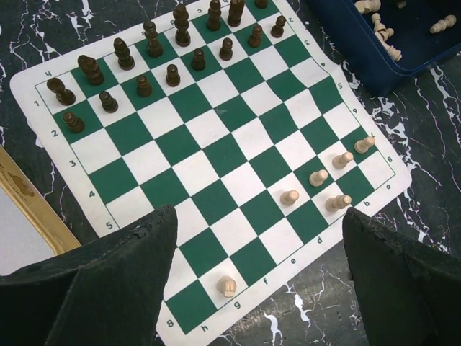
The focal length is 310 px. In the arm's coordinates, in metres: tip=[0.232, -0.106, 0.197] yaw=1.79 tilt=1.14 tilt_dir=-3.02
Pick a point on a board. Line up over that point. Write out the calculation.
Board: at (204, 147)
Where the gripper would land: (222, 236)
Error right in the picture ≈ -0.023 m
Error up in the picture ≈ 0.095 m
Picture right, in the arm's axes = (cos(yaw), sin(yaw)) = (cos(1.79), sin(1.79)) = (-0.217, 0.976)
Picture up, in the arm's axes = (-sin(yaw), cos(yaw)) = (-0.976, -0.217)
Move = error right · picture right + error up · picture up = -0.023 · (-0.217, 0.976) + 0.095 · (-0.976, -0.217) = (-0.088, -0.043) m
Goal = tip + move = (0.232, -0.106) + (-0.088, -0.043) = (0.144, -0.149) m
Length of the move = √((-0.088)² + (-0.043)²) = 0.098 m
Lined up before the move (within 0.02 m)? 0.098 ≥ 0.02, so no
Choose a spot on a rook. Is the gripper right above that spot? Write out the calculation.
Rook: at (64, 95)
Where the gripper would land: (222, 236)
Error right in the picture ≈ -0.166 m
Error up in the picture ≈ 0.135 m
Picture right, in the arm's axes = (cos(yaw), sin(yaw)) = (cos(1.79), sin(1.79)) = (-0.217, 0.976)
Picture up, in the arm's axes = (-sin(yaw), cos(yaw)) = (-0.976, -0.217)
Move = error right · picture right + error up · picture up = -0.166 · (-0.217, 0.976) + 0.135 · (-0.976, -0.217) = (-0.096, -0.191) m
Goal = tip + move = (0.232, -0.106) + (-0.096, -0.191) = (0.136, -0.297) m
Length of the move = √((-0.096)² + (-0.191)²) = 0.214 m
Lined up (within 0.02 m)? 0.214 ≥ 0.02, so no
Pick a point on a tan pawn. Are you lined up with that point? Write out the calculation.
Tan pawn: at (338, 202)
Where the gripper would land: (222, 236)
Error right in the picture ≈ 0.118 m
Error up in the picture ≈ 0.036 m
Picture right, in the arm's axes = (cos(yaw), sin(yaw)) = (cos(1.79), sin(1.79)) = (-0.217, 0.976)
Picture up, in the arm's axes = (-sin(yaw), cos(yaw)) = (-0.976, -0.217)
Move = error right · picture right + error up · picture up = 0.118 · (-0.217, 0.976) + 0.036 · (-0.976, -0.217) = (-0.061, 0.107) m
Goal = tip + move = (0.232, -0.106) + (-0.061, 0.107) = (0.171, 0.001) m
Length of the move = √((-0.061)² + 0.107²) = 0.123 m
Lined up (within 0.02 m)? 0.123 ≥ 0.02, so no
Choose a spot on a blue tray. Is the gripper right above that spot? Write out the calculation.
Blue tray: at (427, 48)
Where the gripper would land: (222, 236)
Error right in the picture ≈ 0.281 m
Error up in the picture ≈ 0.266 m
Picture right, in the arm's axes = (cos(yaw), sin(yaw)) = (cos(1.79), sin(1.79)) = (-0.217, 0.976)
Picture up, in the arm's axes = (-sin(yaw), cos(yaw)) = (-0.976, -0.217)
Move = error right · picture right + error up · picture up = 0.281 · (-0.217, 0.976) + 0.266 · (-0.976, -0.217) = (-0.321, 0.217) m
Goal = tip + move = (0.232, -0.106) + (-0.321, 0.217) = (-0.089, 0.111) m
Length of the move = √((-0.321)² + 0.217²) = 0.387 m
Lined up (within 0.02 m)? 0.387 ≥ 0.02, so no
